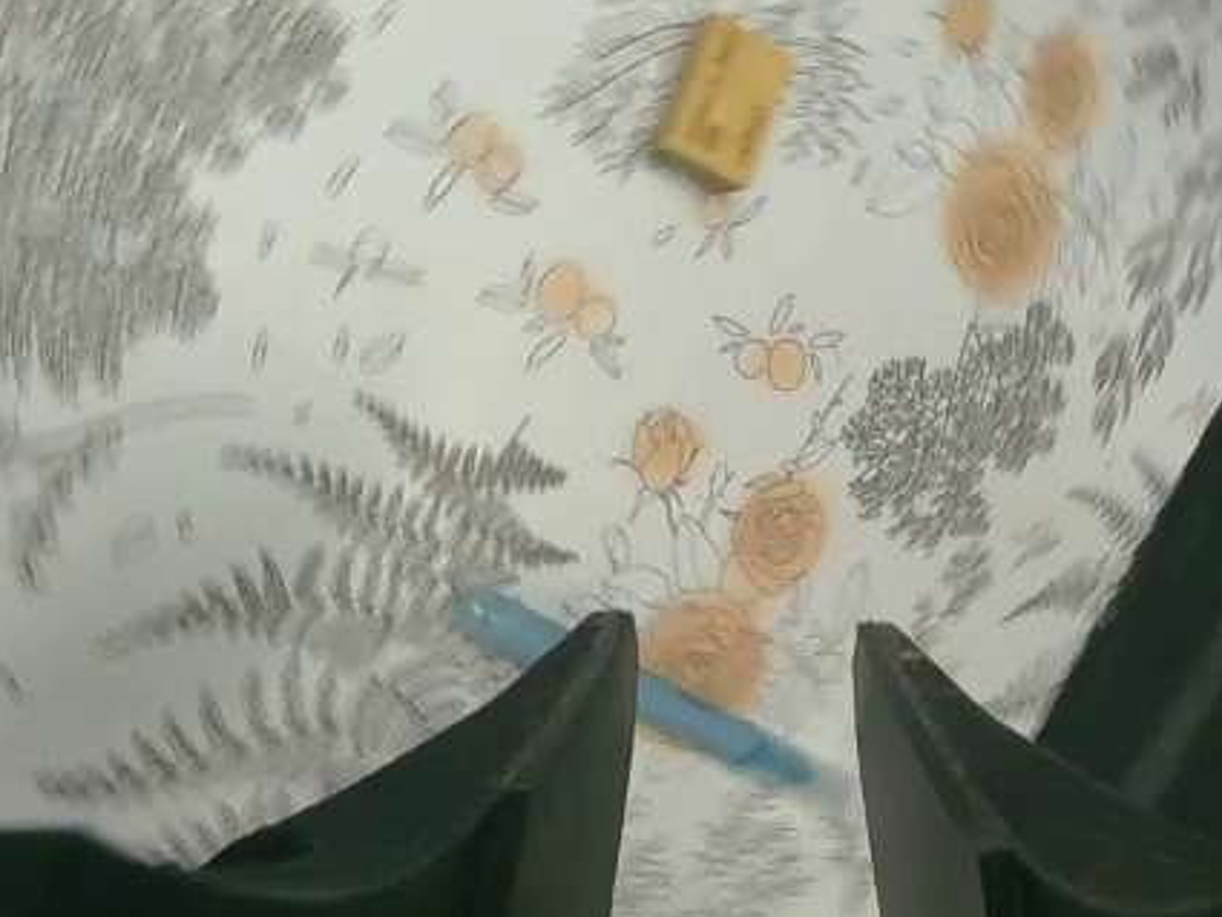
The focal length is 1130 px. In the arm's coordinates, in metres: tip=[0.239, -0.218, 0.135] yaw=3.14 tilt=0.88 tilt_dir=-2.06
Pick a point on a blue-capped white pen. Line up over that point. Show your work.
Blue-capped white pen: pixel (490, 616)
Where the gripper would land: (490, 528)
Gap right in the image ~ 0.000 m
Gap up in the image ~ -0.020 m
Image right, in the arm's axes = (cos(yaw), sin(yaw)) = (cos(3.14), sin(3.14)) = (-1.000, 0.002)
Image up, in the arm's axes = (-sin(yaw), cos(yaw)) = (-0.002, -1.000)
Move = gap right * image right + gap up * image up = 0.000 * (-1.000, 0.002) + (-0.020) * (-0.002, -1.000) = (0.000, 0.020) m
Goal = tip + move = (0.239, -0.218) + (0.000, 0.020) = (0.239, -0.198) m
Length of the move = sqrt(0.000**2 + 0.020**2) = 0.02000 m
Lined up already (within 0.02 m)? 0.02000 >= 0.02, so no
